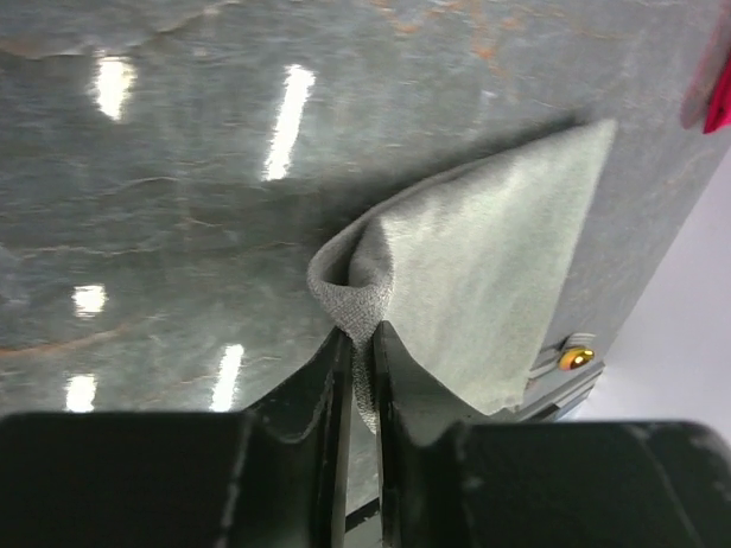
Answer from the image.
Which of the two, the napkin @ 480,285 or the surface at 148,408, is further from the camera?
It's the napkin @ 480,285.

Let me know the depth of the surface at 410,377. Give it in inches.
3.9 inches, roughly.

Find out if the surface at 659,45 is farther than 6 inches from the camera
yes

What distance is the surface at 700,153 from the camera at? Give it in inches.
20.5 inches from the camera.

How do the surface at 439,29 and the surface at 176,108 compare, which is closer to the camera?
The nearer one is the surface at 176,108.

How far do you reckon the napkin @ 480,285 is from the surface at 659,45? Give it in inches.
Looks like 8.1 inches.

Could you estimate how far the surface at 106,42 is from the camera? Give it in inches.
I'd estimate 3.9 inches.

